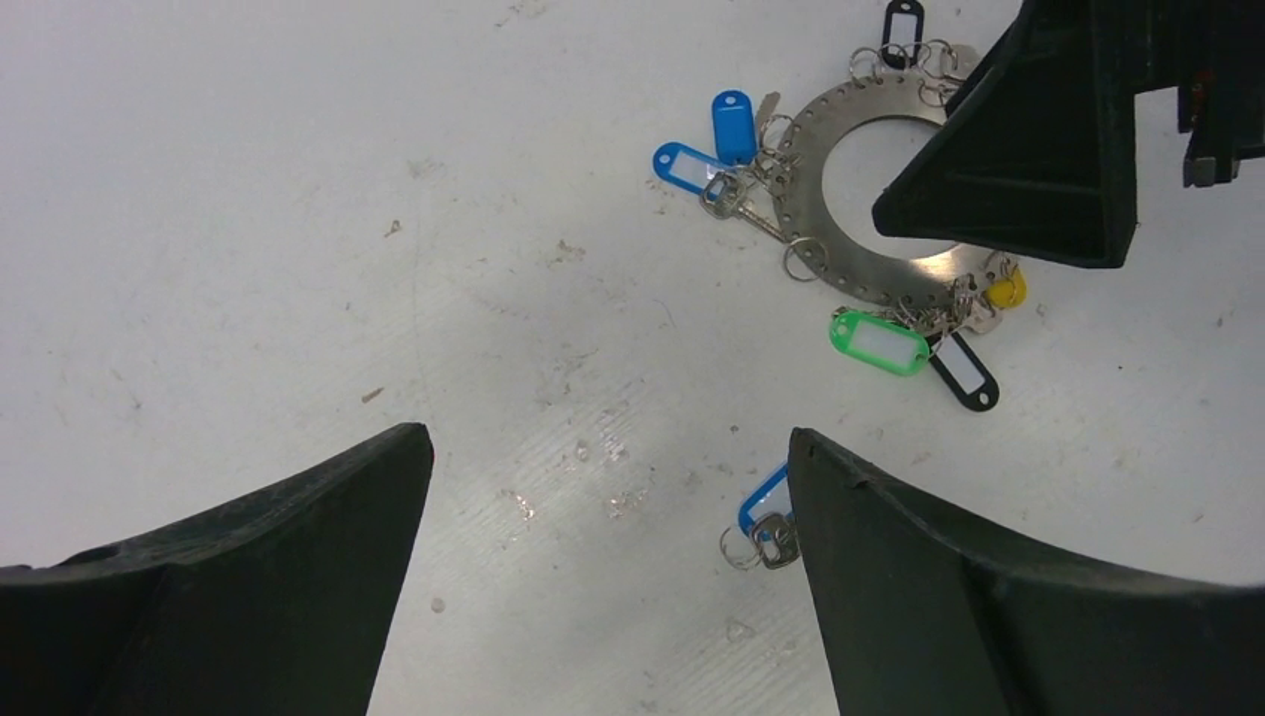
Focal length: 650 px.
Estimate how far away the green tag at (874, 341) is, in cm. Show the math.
Real size ≈ 5.0 cm
Endpoints: (831, 325), (926, 360)
Size in pixels = √((926 - 831)² + (360 - 325)²) = 101 px
Distance from the camera = focal length · real size / size in pixels = 650 · 5.0 / 101 = 32.2 cm
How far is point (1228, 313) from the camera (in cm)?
32.6
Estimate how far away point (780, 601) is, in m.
0.302
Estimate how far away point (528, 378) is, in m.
0.330
